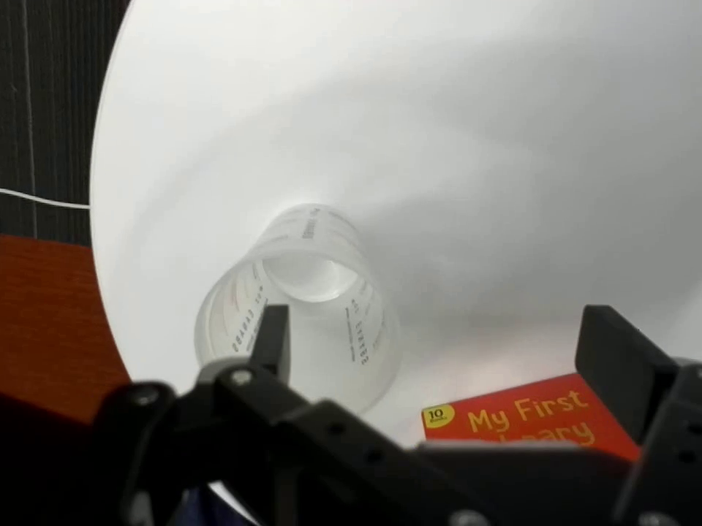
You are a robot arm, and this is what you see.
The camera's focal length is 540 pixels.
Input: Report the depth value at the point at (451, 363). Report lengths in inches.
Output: Approx. 14.9 inches
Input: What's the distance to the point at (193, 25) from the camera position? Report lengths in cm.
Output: Approx. 29.7 centimetres
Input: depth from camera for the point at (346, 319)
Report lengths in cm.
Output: Approx. 33.4 centimetres
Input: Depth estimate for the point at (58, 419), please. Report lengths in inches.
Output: Approx. 48.1 inches
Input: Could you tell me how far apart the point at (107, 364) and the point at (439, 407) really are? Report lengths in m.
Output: Approx. 0.993 metres
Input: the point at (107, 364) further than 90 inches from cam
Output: Nope
